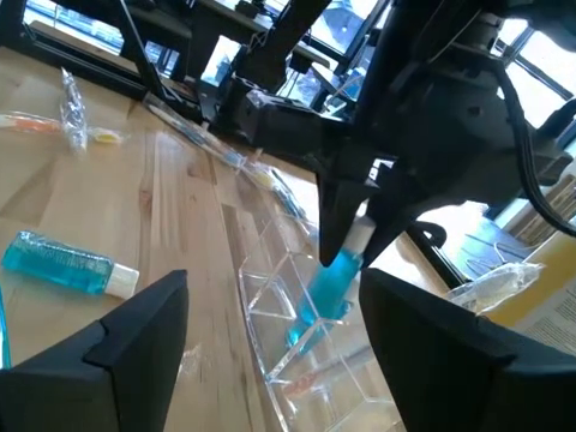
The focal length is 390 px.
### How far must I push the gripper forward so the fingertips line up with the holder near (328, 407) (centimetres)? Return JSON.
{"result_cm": 14.1}

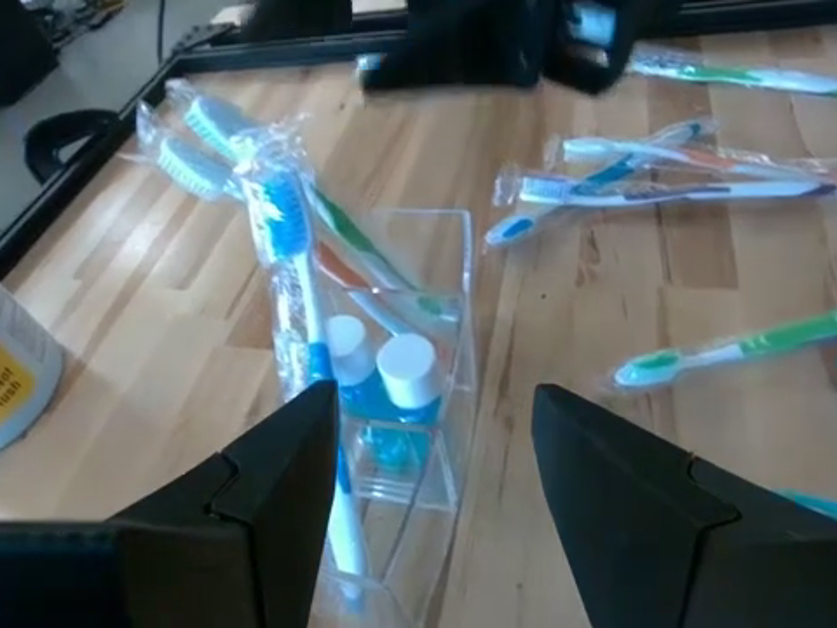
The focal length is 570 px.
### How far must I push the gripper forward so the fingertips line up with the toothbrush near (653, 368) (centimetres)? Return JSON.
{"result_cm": 15.5}

